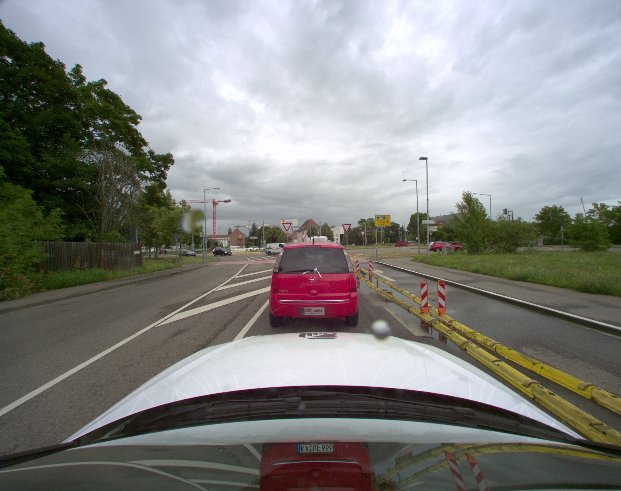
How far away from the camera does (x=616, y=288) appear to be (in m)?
5.98

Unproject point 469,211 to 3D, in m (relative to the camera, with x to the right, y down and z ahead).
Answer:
(14.64, -3.01, 22.00)

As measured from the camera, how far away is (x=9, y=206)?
10.5 metres

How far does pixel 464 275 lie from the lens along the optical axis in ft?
33.0

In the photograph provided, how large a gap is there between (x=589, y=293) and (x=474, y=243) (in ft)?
53.7

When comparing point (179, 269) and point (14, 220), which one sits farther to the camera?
point (179, 269)

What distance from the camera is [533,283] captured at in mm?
7667

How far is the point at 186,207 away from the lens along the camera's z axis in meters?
34.1

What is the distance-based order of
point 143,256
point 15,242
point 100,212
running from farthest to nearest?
point 143,256 > point 100,212 > point 15,242

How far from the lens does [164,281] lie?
11971 mm

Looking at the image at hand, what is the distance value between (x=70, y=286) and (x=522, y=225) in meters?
30.9

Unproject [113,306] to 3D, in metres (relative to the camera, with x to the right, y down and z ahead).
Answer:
(-5.71, 1.75, 6.59)

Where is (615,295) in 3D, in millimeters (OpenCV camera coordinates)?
(7424, 1244, 5736)

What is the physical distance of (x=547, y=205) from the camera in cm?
7198

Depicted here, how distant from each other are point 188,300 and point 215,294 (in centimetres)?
92

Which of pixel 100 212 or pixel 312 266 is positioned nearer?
pixel 312 266

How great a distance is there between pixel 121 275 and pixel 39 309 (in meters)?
7.58

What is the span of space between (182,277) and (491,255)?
73.1 feet

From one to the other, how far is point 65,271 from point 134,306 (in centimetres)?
780

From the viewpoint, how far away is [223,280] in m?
11.3

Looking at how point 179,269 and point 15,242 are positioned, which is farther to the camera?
point 179,269

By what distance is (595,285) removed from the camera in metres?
6.07

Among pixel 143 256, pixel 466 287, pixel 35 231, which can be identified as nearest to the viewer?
pixel 466 287
